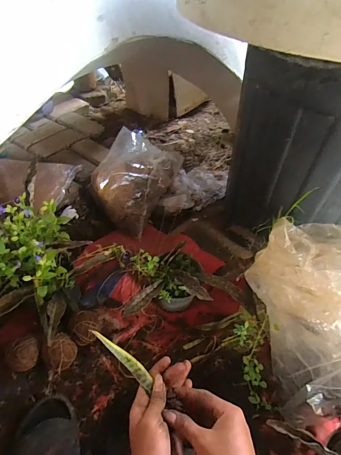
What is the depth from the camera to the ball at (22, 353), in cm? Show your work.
Edges: (22, 337), (22, 372)
Real size parallel to the image plane ≈ 7.5 cm
Apparent size = 372 - 337 = 35 px
Focal length ≈ 290 px
Distance from the camera = focal length × real size / apparent size = 290 × 7.5 / 35 = 62.1 cm
